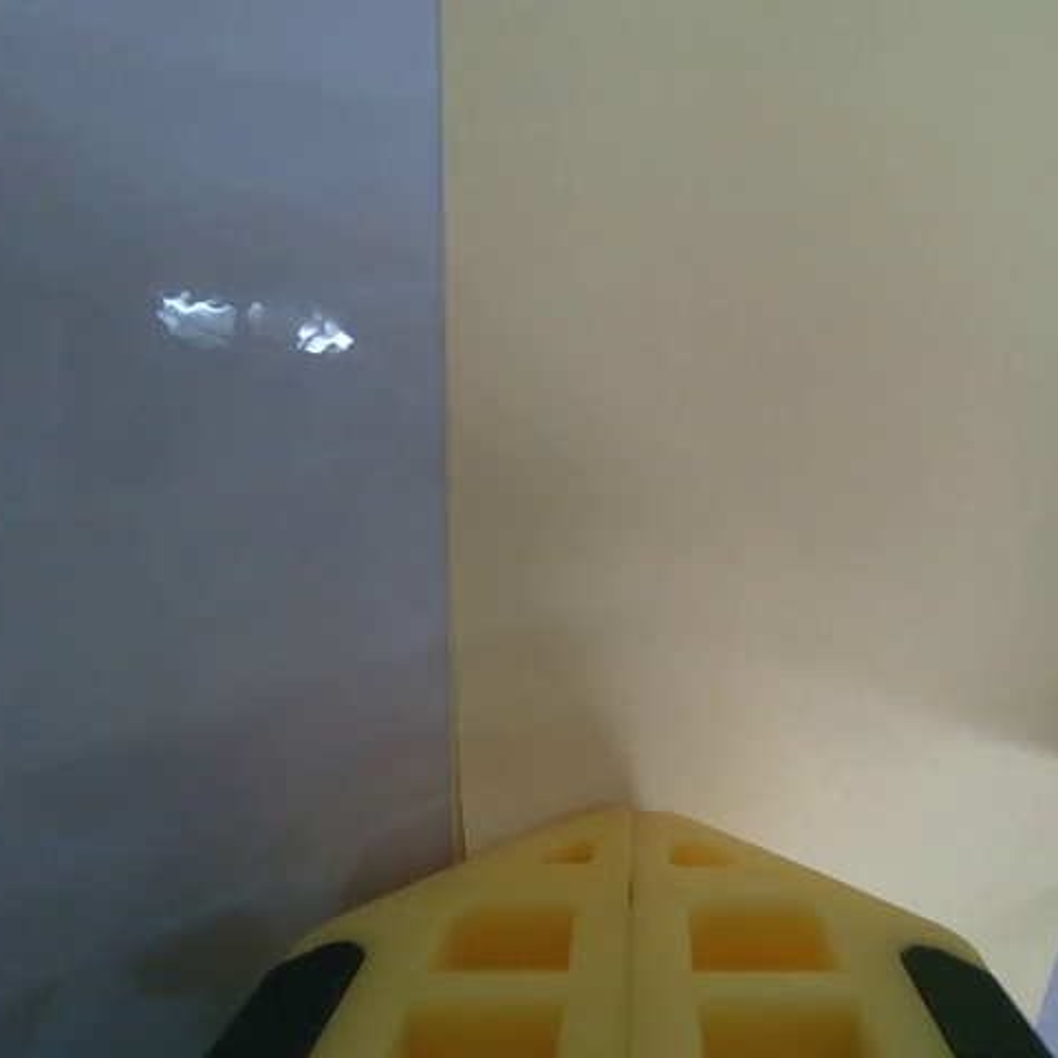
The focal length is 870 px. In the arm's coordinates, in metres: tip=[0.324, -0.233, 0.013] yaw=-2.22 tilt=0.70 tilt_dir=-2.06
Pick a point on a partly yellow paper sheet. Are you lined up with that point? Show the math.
Partly yellow paper sheet: pixel (838, 287)
Where the gripper would land if it went straight down: (624, 846)
Gap right in the picture ~ 0.028 m
Gap up in the picture ~ 0.058 m
Picture right, in the arm's axes = (cos(yaw), sin(yaw)) = (cos(-2.22), sin(-2.22)) = (-0.605, -0.797)
Picture up, in the arm's axes = (-sin(yaw), cos(yaw)) = (0.797, -0.605)
Move = gap right * picture right + gap up * picture up = 0.028 * (-0.605, -0.797) + 0.058 * (0.797, -0.605) = (0.029, -0.057) m
Target = tip + move = (0.324, -0.233) + (0.029, -0.057) = (0.353, -0.290) m
Distance to move = sqrt(0.029**2 + (-0.057)**2) = 0.064 m
Lined up (within 0.02 m)? 0.064 >= 0.02, so no
